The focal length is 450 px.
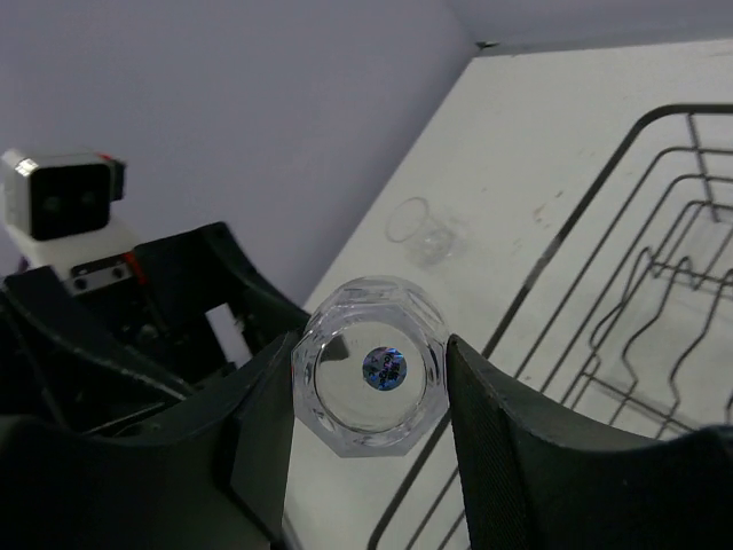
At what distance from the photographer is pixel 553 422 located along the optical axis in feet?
0.268

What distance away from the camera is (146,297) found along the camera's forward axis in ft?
0.799

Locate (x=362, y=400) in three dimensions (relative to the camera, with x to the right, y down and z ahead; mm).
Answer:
(-4, 35, 134)

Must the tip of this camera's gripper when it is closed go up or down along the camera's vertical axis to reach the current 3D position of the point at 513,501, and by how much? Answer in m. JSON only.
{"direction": "down", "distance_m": 0.023}

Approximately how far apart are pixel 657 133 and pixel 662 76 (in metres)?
0.080

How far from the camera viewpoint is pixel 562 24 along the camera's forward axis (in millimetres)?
622

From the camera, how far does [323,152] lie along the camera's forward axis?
71.0 centimetres

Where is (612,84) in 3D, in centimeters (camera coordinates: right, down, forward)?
(27.5, -23.0, 51.7)

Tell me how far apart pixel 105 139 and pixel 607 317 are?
23.71 inches

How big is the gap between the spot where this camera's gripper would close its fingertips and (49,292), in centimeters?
14.7

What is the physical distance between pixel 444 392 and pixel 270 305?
0.144 meters

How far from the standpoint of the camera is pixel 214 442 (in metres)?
0.074

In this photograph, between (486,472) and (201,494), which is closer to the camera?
(201,494)

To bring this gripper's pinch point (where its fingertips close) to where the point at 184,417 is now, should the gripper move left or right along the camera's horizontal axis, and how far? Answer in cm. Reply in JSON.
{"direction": "left", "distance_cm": 3.4}

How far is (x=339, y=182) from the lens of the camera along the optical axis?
2.434 ft

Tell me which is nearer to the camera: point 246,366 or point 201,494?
point 201,494

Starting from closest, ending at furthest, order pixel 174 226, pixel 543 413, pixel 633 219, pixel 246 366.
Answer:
pixel 543 413
pixel 246 366
pixel 633 219
pixel 174 226

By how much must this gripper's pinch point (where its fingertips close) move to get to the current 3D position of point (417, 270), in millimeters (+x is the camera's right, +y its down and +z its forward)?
(56, -33, 444)

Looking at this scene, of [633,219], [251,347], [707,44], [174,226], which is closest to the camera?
[251,347]

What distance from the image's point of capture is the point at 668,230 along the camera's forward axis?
39.6 cm

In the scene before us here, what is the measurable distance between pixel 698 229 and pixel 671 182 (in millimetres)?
59

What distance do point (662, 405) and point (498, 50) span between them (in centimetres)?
61.3

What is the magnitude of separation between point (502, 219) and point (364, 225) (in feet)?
0.839

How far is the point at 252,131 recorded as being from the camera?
64.4 centimetres

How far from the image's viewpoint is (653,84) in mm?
478

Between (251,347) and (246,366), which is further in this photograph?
(251,347)

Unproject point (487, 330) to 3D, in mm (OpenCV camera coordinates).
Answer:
(118, 51, 476)
